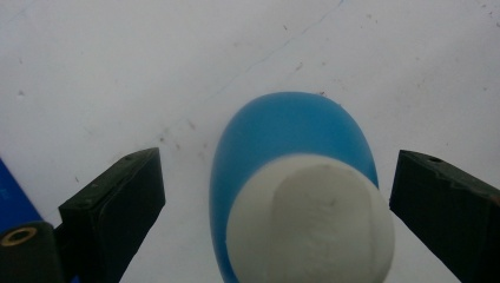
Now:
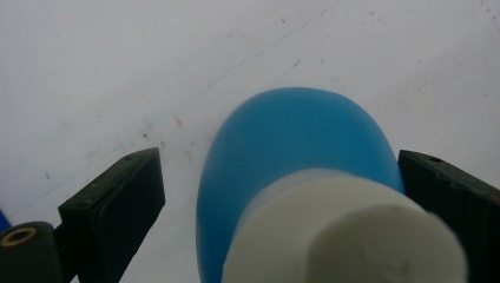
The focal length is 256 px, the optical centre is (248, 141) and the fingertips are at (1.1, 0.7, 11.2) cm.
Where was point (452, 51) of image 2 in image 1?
[450, 47]
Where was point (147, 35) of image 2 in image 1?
[161, 48]
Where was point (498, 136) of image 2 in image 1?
[499, 128]
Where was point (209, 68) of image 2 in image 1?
[218, 75]
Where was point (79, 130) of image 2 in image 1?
[103, 136]
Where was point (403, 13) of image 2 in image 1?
[400, 14]
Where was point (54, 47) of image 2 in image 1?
[78, 62]
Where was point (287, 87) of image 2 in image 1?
[285, 91]
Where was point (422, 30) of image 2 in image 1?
[419, 28]
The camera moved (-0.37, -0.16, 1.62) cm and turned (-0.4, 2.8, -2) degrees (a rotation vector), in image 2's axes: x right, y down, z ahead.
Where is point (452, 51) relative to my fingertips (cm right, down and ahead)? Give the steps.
Match in image 1: (450, 47)
Lens distortion: small
With the camera's turn undone = (450, 47) rotated by (0.4, -2.8, 2) degrees = (434, 55)
Disparity in x = 434 - 452 = -18 px
Pixels from centre = 434 - 248 = 186 px
Depth = (focal length * move right - pixels from centre * move ahead) / disparity = (256 * (-0.37) - 186 * 1.62) / (-18) = (-94.72 - 301.32) / (-18) = -396.04 / (-18) = 22.0 cm
Right of the camera ~ 17.7 cm
Down from the camera ~ -7.8 cm
Offset = (right, down, depth) - fingertips = (17.7, -7.8, 22.0) - (1.1, 0.7, 11.2) = (16.6, -8.5, 10.8) cm
Between the fingers? no
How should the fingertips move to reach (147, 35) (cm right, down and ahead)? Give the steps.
Match in image 1: (161, 48)
Lens distortion: small
With the camera's turn undone = (161, 48) rotated by (0.4, -2.8, 2) degrees = (150, 41)
Disparity in y = 41 - 35 = 6 px, too small to triangulate
Depth ~ 21.9 cm
Right of the camera = (x - centre x) * depth / focal length = (147 - 248) * 21.9 / 256 = -8.6 cm
Down from the camera = (y - centre y) * depth / focal length = (35 - 141) * 21.9 / 256 = -9.1 cm
Offset = (right, down, depth) - fingertips = (-8.6, -9.1, 21.9) - (1.1, 0.7, 11.2) = (-9.7, -9.8, 10.7) cm
Between the fingers? no
